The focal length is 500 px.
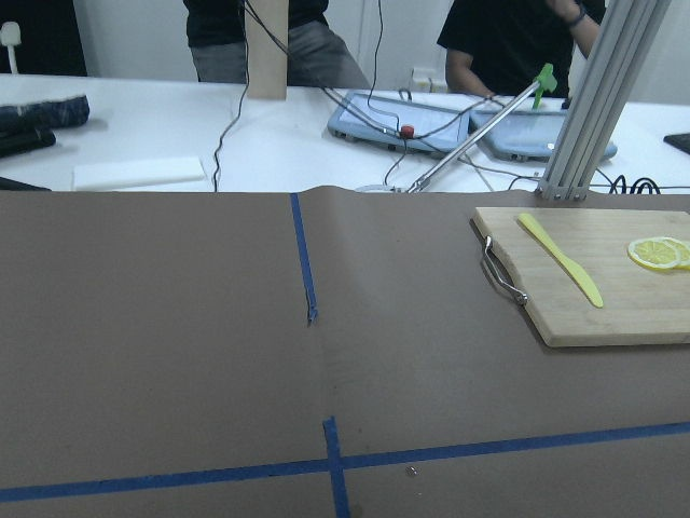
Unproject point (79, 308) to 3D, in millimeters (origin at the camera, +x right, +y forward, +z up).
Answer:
(-255, 480, -44)

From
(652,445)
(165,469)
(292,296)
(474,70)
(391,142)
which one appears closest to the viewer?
(165,469)

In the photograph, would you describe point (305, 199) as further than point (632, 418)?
Yes

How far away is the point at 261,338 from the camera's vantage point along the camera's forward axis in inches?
18.63

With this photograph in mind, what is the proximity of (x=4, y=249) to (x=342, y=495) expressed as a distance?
0.440 metres

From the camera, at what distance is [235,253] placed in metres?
0.571

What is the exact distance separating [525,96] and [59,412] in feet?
3.750

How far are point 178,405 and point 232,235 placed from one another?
23.9 cm

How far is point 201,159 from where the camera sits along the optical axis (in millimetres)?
948

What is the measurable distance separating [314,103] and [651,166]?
2.609 feet

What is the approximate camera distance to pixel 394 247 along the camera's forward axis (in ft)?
1.999

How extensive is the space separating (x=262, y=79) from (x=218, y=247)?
72.8cm

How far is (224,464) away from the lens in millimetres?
371

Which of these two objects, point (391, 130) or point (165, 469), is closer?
point (165, 469)

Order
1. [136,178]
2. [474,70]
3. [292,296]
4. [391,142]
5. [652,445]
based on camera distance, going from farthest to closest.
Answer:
[474,70] → [391,142] → [136,178] → [292,296] → [652,445]

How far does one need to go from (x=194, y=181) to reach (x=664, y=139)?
3.791ft

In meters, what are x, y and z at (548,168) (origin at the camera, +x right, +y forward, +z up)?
(0.291, 0.721, 0.134)

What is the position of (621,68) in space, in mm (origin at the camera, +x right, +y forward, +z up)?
(343, 622, 240)

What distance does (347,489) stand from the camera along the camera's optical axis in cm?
36.6

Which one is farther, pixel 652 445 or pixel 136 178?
pixel 136 178

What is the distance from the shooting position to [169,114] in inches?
42.74

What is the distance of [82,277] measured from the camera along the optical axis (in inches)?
20.23

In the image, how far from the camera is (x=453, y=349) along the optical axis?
1.598 ft
